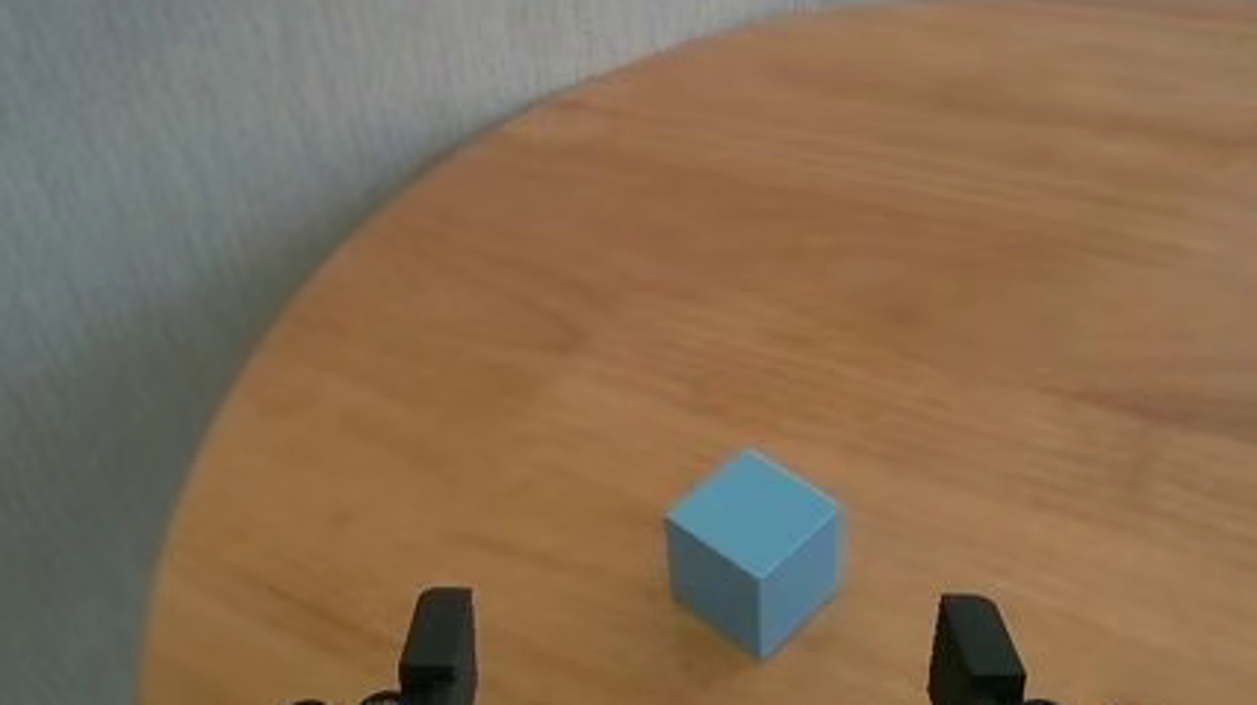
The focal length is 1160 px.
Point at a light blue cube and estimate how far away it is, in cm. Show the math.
Pixel: (753, 541)
Edge pixels: (694, 610), (815, 489)
Size in the image = sqrt((815 - 694)^2 + (610 - 489)^2) = 171 px
Actual size ≈ 4.2 cm
Distance = focal length * actual size / size in the image = 1160 * 4.2 / 171 = 28.5 cm
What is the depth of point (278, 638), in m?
0.29
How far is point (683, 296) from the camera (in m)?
0.39
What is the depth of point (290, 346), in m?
0.38
